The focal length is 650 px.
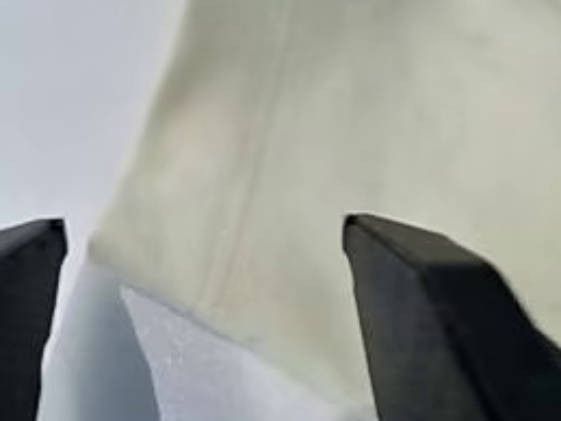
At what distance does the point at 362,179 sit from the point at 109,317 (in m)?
0.053

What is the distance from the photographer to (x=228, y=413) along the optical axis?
0.358 feet

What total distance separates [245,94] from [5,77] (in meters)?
0.049

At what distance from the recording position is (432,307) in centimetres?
6.8

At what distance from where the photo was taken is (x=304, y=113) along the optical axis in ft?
0.419

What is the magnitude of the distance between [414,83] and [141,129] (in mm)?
56

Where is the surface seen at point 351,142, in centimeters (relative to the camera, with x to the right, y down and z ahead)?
(1.4, -1.3, 12.8)

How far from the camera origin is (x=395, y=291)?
0.077 meters

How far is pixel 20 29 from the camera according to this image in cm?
13.5

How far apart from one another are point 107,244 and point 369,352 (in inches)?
2.14

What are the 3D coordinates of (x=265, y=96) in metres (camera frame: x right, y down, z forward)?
(-0.003, -0.022, 0.129)

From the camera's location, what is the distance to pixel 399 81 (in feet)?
0.442

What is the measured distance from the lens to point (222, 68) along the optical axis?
133 mm

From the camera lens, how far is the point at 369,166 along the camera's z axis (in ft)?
0.415

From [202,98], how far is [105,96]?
0.020 meters

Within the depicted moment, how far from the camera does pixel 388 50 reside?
0.137 m

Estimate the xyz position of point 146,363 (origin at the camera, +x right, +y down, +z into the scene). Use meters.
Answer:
(-0.023, 0.026, 0.112)
